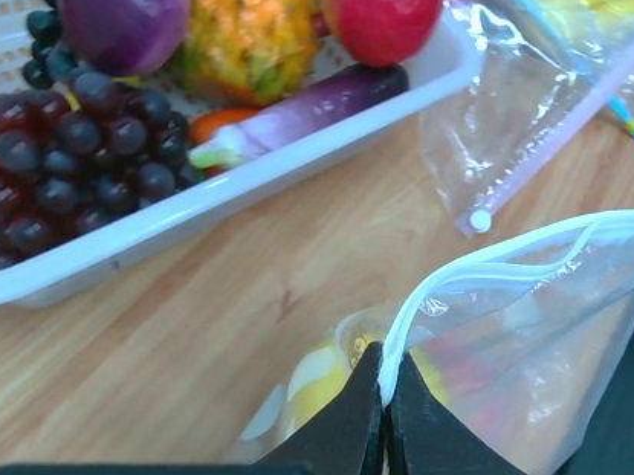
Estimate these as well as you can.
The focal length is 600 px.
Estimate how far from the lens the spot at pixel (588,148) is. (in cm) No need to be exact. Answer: Approx. 53 cm.
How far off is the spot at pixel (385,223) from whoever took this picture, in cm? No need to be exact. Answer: Approx. 44 cm.
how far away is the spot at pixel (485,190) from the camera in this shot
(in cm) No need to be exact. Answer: Approx. 45 cm.
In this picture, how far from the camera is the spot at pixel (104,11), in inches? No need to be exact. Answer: Approx. 13 in.
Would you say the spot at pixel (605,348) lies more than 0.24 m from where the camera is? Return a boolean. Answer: True
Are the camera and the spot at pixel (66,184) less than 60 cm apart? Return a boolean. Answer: True
